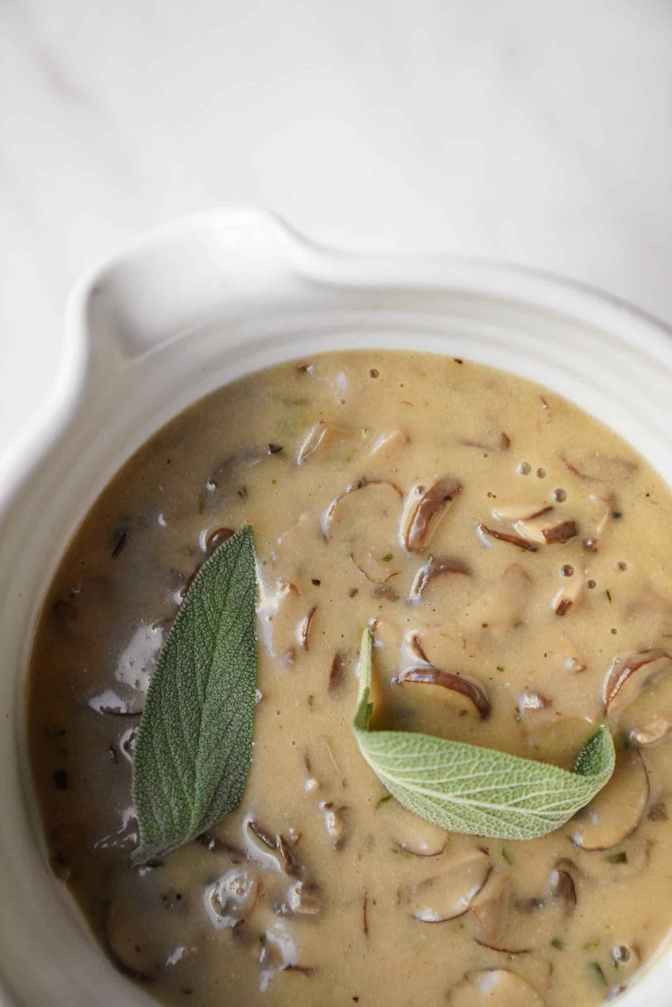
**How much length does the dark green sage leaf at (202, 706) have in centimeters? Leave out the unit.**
6.9

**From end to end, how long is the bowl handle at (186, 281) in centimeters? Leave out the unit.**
4.9

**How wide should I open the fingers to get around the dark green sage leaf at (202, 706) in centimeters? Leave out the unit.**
2.2

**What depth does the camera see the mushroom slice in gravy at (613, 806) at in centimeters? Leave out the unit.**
28.7

